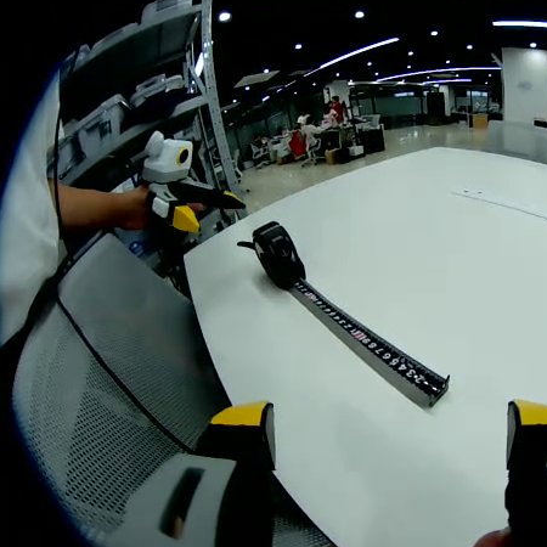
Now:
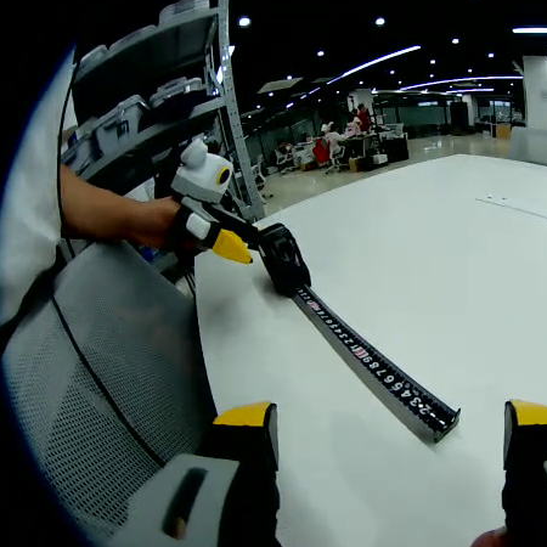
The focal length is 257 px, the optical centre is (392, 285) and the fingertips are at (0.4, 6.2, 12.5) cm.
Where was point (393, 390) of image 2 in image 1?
[391, 365]
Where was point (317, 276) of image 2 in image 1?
[310, 269]
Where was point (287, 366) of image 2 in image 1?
[292, 352]
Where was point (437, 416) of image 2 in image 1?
[430, 384]
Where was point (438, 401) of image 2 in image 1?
[429, 371]
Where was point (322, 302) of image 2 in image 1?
[319, 293]
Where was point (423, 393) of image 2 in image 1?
[417, 365]
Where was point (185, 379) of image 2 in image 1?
[194, 374]
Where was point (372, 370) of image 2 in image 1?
[371, 349]
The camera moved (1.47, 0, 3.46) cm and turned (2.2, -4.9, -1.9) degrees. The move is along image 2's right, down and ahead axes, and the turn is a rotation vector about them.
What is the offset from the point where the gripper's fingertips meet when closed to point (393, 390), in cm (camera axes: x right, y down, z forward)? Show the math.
Same point in image 1: (391, 365)
Lens distortion: small
With the camera's turn undone = (391, 365) rotated by (-2.2, 4.9, 1.9) degrees = (410, 377)
Parallax in x = 410 - 393 = 17 px
Pixels from centre = 410 - 392 = 18 px
Depth = (focal length · move right - pixels from centre · move ahead) / parallax = (257 · 1.47 - 18 · 3.46) / 17 = (377.79 - 62.28) / 17 = 315.51 / 17 = 18.6 cm
Right of the camera ≈ 0.1 cm
Down from the camera ≈ 8.1 cm
Offset = (right, down, depth) - fingertips = (0.1, 8.1, 18.6) - (0.4, 6.2, 12.5) = (-0.3, 1.9, 6.1) cm
Would the fingertips close on that exact spot? no
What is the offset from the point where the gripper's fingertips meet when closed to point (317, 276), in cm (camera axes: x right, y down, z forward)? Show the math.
Same point in image 1: (310, 269)
Lens distortion: too large to triangulate
Estimated depth ≈ 35.0 cm
Right of the camera ≈ -10.4 cm
Down from the camera ≈ -1.3 cm
Offset = (right, down, depth) - fingertips = (-10.4, -1.3, 35.0) - (0.4, 6.2, 12.5) = (-10.8, -7.5, 22.5) cm
Would the fingertips close on that exact spot? no
